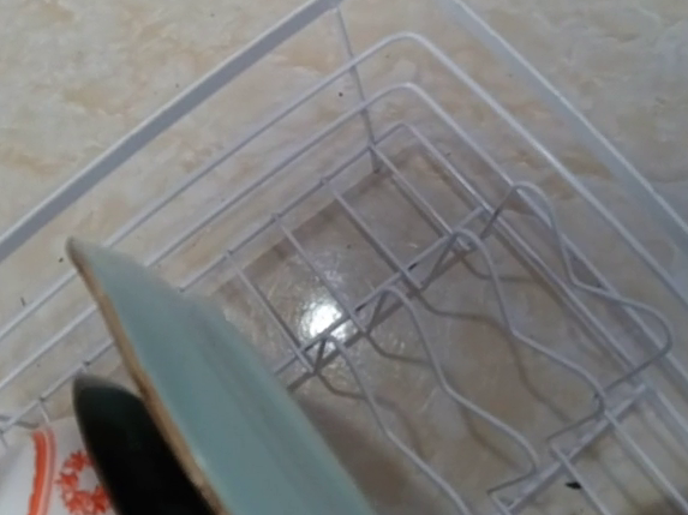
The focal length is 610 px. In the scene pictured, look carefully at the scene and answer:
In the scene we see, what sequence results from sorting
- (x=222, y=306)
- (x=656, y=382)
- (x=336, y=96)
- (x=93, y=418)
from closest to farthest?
(x=93, y=418) → (x=656, y=382) → (x=222, y=306) → (x=336, y=96)

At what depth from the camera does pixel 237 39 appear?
35.8 cm

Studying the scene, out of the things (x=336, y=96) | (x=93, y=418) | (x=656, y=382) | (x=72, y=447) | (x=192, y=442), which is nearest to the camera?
(x=192, y=442)

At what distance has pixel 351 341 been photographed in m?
0.295

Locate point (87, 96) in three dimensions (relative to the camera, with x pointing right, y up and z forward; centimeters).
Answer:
(-16.2, 10.1, 36.2)

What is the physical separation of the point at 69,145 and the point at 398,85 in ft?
0.677

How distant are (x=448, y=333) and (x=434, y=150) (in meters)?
0.096

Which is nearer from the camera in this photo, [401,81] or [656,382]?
[656,382]

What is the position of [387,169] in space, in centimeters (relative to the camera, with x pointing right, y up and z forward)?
(2.3, 4.6, 31.9)

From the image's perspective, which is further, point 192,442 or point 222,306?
point 222,306

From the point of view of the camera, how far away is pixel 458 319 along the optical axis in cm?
29.1

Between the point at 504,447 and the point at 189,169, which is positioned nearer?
the point at 504,447

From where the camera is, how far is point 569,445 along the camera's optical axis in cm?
26.6

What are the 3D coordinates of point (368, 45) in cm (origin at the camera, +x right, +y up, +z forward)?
(1.4, 12.3, 34.4)

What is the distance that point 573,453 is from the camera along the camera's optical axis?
26.5 centimetres

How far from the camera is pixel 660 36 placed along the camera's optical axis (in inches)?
12.67

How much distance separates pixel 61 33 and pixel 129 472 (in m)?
0.346

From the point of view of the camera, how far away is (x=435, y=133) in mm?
321

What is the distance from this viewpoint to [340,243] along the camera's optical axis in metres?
0.310

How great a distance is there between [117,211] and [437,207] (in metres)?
0.178

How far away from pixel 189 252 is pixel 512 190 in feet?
0.561

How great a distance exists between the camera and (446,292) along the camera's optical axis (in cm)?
29.6

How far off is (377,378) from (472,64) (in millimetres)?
181
